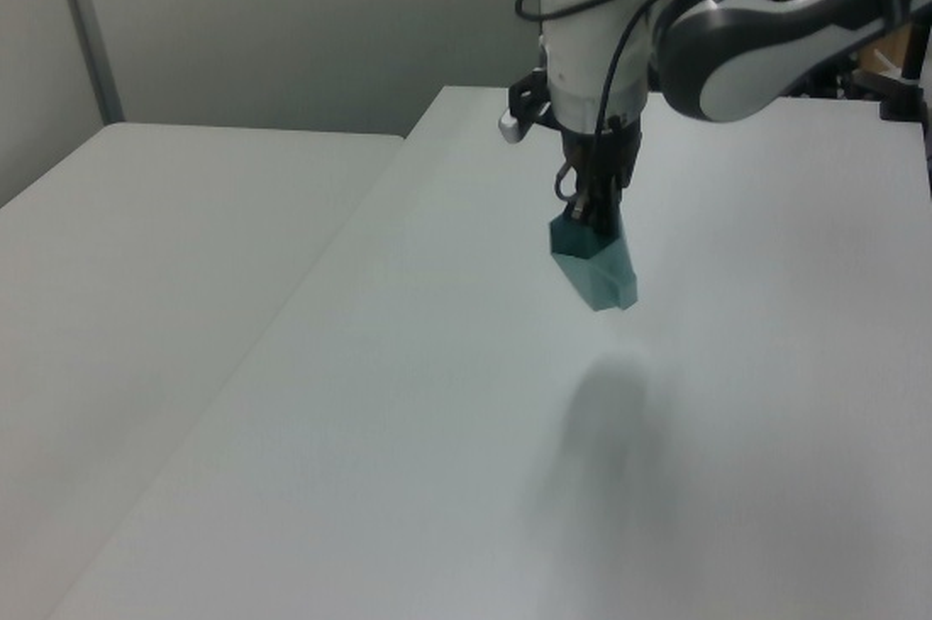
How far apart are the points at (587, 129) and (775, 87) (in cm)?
18.2
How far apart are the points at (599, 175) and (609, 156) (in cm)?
3.6
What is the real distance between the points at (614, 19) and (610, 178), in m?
0.20
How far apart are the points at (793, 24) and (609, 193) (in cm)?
28.7
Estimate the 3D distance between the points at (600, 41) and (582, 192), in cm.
18.9
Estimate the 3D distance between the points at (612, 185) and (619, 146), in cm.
6.6
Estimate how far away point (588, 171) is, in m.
0.99
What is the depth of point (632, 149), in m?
0.98
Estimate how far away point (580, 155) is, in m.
0.98
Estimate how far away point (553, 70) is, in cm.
91.5
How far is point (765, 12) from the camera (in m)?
0.78
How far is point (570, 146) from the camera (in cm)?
98.2
